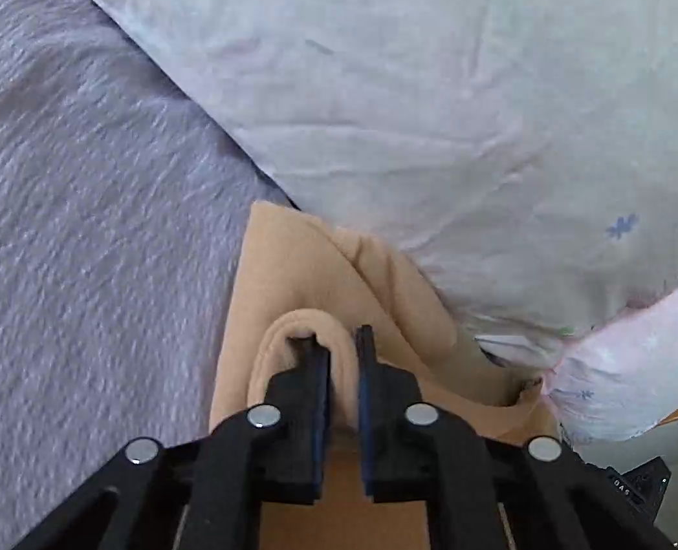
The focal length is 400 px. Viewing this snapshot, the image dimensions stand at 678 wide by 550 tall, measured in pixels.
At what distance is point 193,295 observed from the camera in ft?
0.41

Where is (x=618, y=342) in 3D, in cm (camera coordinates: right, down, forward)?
(32.0, 8.5, 37.4)

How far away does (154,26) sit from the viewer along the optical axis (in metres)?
0.11

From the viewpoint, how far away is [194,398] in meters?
0.12

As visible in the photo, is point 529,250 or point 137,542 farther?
point 529,250

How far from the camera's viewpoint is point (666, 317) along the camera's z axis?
0.35 meters

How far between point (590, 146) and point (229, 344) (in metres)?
0.15

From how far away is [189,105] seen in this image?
0.449 ft

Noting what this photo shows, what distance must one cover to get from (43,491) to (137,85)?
0.13 meters

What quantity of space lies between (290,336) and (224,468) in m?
0.05

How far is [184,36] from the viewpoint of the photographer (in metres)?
0.12

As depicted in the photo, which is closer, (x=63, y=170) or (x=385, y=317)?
(x=63, y=170)

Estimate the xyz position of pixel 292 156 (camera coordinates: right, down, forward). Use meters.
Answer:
(-0.018, -0.045, 0.148)

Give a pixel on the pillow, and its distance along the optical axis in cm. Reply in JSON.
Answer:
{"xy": [413, 79], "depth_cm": 11.7}

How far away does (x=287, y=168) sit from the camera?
0.15 m

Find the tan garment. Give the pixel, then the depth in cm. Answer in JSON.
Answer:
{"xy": [283, 272], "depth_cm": 13.7}

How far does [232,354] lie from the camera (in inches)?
4.83

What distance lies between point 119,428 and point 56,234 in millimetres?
57
